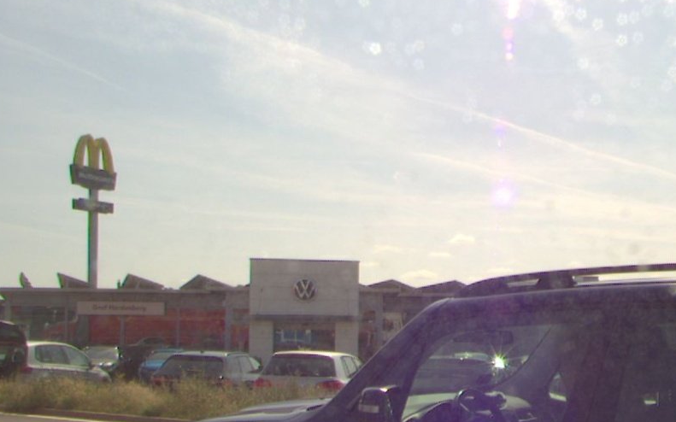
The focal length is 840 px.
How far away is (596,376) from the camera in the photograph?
99.4 inches

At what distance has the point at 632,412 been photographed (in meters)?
2.53

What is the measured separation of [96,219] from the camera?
184 feet

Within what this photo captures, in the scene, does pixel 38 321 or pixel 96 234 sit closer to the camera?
pixel 38 321

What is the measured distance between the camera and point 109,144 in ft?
188

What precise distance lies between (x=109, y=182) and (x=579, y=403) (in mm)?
56000

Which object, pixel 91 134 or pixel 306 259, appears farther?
pixel 91 134

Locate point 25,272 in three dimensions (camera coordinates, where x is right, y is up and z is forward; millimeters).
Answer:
(-14051, -2908, 41609)

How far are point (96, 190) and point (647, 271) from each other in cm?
5586

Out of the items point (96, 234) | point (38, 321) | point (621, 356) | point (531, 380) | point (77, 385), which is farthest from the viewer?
point (96, 234)

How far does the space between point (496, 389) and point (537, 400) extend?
10.1 inches

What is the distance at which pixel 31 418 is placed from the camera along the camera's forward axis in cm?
1412

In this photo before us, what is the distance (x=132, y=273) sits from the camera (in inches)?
1535

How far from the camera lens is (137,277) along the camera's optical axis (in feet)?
127

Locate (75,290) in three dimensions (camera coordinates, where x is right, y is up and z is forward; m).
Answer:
(-11.04, -3.47, 38.59)

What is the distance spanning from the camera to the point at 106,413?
13.9 metres

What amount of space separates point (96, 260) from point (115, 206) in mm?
3647

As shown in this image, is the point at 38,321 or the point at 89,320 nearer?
the point at 89,320

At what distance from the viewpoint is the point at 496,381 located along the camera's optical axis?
4.37 m

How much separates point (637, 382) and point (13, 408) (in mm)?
14615

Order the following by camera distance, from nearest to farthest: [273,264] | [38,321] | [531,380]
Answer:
[531,380]
[273,264]
[38,321]

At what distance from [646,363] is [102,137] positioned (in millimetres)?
56680

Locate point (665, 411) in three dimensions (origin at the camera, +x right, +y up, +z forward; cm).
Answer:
(133, -78, 321)
